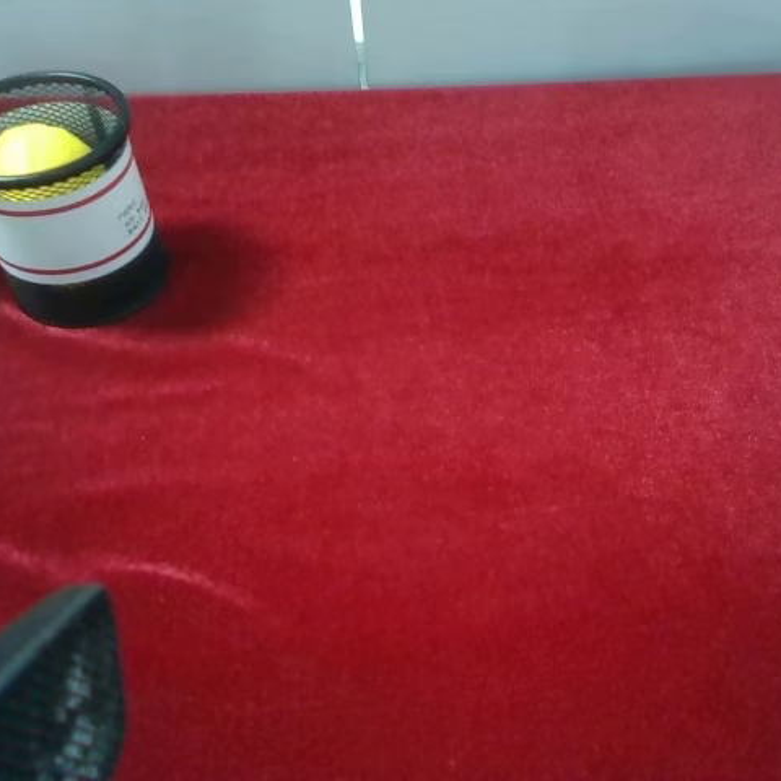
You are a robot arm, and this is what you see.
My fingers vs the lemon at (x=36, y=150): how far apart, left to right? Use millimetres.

left by 202 millimetres

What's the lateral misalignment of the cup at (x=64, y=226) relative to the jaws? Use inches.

left by 7.3 inches

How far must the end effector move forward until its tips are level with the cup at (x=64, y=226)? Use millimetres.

~355 millimetres

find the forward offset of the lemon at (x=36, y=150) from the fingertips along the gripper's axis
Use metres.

~0.377 metres

